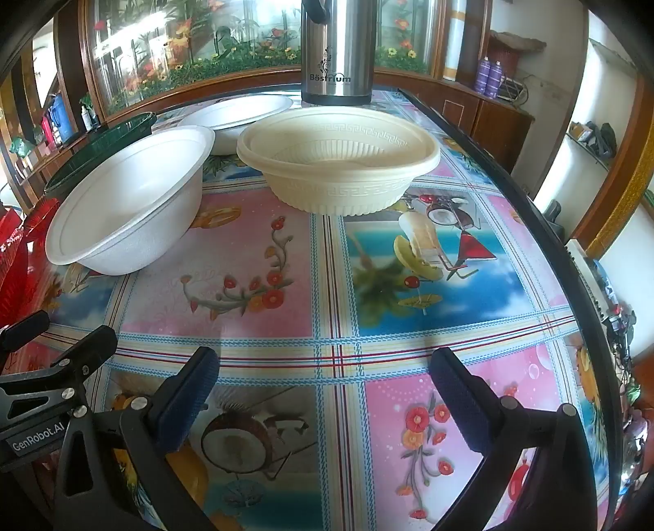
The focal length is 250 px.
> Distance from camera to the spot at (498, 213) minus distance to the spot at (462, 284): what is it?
2.0 in
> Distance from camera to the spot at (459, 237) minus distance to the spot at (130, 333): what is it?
2.1 in
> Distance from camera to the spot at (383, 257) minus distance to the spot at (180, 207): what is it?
1.5 in
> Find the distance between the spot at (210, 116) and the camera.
9.9 in
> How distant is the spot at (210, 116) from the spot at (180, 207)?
8.0 in
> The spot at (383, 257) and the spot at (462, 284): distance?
2.4 in
